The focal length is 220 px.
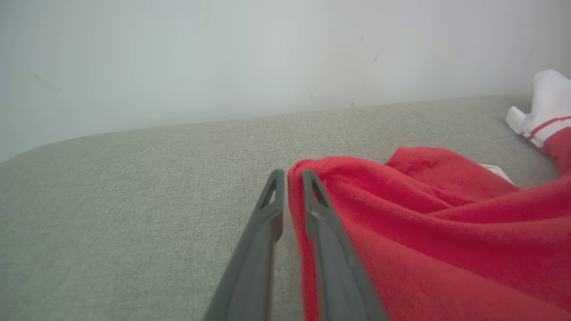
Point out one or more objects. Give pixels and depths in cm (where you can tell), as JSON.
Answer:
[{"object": "red cloth", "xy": [424, 232]}, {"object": "pale wall", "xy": [223, 53], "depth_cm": 35.9}]

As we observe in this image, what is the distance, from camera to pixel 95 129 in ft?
1.36

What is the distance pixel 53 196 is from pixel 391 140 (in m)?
0.30

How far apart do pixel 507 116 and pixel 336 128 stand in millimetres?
206

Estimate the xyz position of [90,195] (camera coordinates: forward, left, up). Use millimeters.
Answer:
(167, 157, -22)

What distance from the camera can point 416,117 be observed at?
0.24m

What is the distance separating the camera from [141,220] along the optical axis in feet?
0.49

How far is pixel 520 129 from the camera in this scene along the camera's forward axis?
21.8 centimetres

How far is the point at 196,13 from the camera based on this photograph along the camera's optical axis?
31.5 centimetres

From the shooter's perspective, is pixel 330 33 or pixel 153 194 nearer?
pixel 153 194

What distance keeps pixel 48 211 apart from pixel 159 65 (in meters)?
0.29

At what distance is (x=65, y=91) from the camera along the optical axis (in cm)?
35.9

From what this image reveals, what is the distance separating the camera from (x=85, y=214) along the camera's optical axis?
15.4cm

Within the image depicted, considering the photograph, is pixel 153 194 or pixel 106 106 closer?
pixel 153 194

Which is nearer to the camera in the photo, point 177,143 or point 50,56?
point 177,143

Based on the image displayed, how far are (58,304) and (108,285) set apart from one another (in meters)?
0.03

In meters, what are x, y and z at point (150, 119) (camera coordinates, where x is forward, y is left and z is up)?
(0.422, 0.269, 0.099)

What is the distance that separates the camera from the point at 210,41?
344 mm
